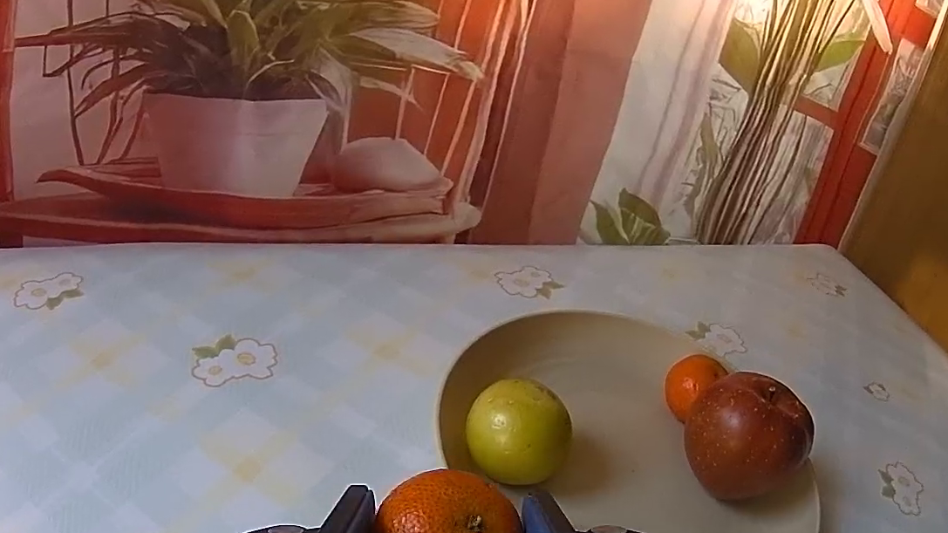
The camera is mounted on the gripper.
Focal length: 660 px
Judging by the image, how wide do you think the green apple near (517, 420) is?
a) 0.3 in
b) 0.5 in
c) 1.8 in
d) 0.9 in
c)
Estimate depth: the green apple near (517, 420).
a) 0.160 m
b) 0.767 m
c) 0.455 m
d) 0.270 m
d)
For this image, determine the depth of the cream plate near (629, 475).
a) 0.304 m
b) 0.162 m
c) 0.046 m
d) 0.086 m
a)
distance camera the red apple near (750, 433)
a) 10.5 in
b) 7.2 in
a)
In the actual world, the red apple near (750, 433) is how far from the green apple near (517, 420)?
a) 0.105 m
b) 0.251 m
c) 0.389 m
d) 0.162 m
a)
